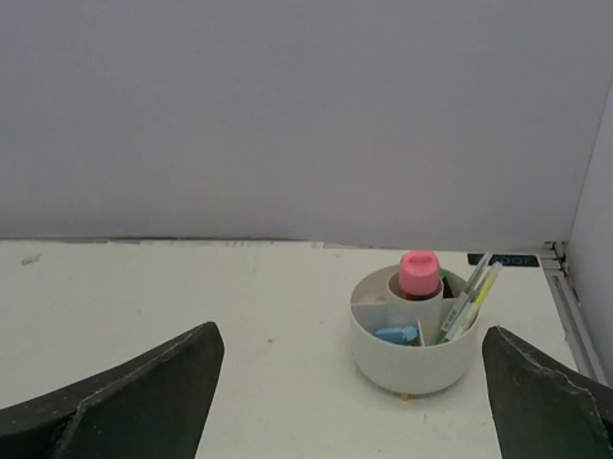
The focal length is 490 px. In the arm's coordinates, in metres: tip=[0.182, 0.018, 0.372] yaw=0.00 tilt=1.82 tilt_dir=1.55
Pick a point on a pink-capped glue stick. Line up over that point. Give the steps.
Pink-capped glue stick: pixel (419, 272)
Going straight down, the gripper lands: below the image
Offset right in the image ≈ 0.048 m
Offset up in the image ≈ 0.310 m
Image right, in the arm's axes = (cos(yaw), sin(yaw)) = (cos(0.00), sin(0.00)) = (1.000, 0.000)
Image up, in the arm's axes = (-sin(yaw), cos(yaw)) = (0.000, 1.000)
Move = offset right * image right + offset up * image up = 0.048 * (1.000, 0.000) + 0.310 * (0.000, 1.000) = (0.048, 0.310) m
New position = tip + move = (0.182, 0.018) + (0.048, 0.310) = (0.230, 0.328) m
Distance to move = sqrt(0.048^2 + 0.310^2) = 0.314 m
Lined up already (within 0.02 m)? 0.314 >= 0.02, so no
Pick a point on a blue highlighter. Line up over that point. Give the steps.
Blue highlighter: pixel (403, 335)
Going straight down, the gripper lands: below the image
Offset right in the image ≈ 0.030 m
Offset up in the image ≈ 0.282 m
Image right, in the arm's axes = (cos(yaw), sin(yaw)) = (cos(0.00), sin(0.00)) = (1.000, 0.000)
Image up, in the arm's axes = (-sin(yaw), cos(yaw)) = (0.000, 1.000)
Move = offset right * image right + offset up * image up = 0.030 * (1.000, 0.000) + 0.282 * (0.000, 1.000) = (0.030, 0.282) m
New position = tip + move = (0.182, 0.018) + (0.030, 0.282) = (0.212, 0.300) m
Distance to move = sqrt(0.030^2 + 0.282^2) = 0.284 m
Lined up already (within 0.02 m)? 0.284 >= 0.02, so no
